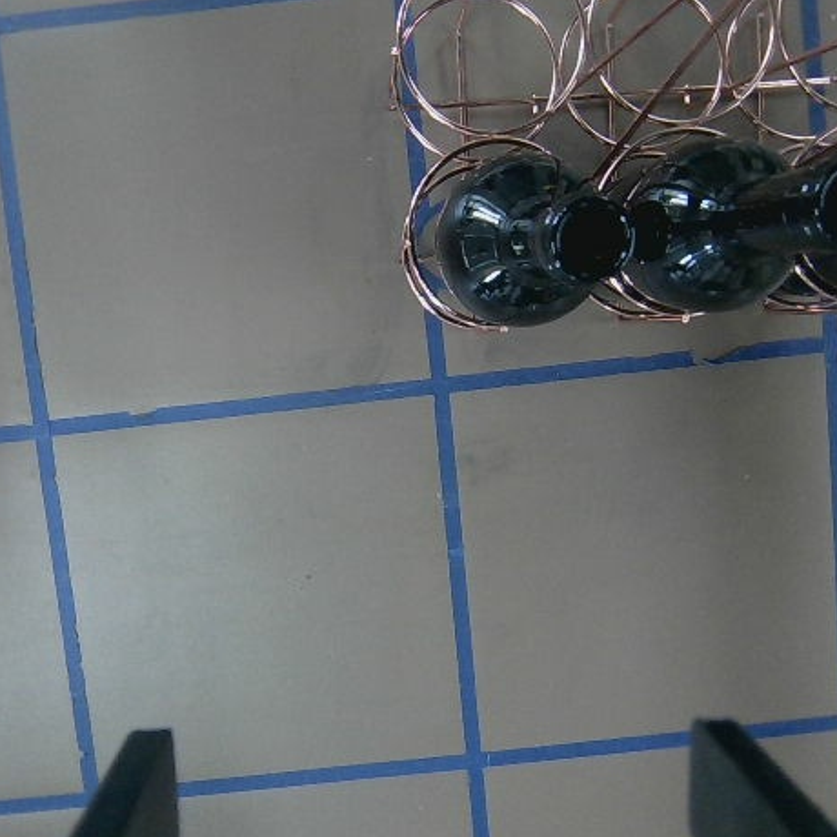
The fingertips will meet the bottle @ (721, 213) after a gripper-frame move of 12.3 cm to the right, 12.2 cm up and 17.5 cm forward.
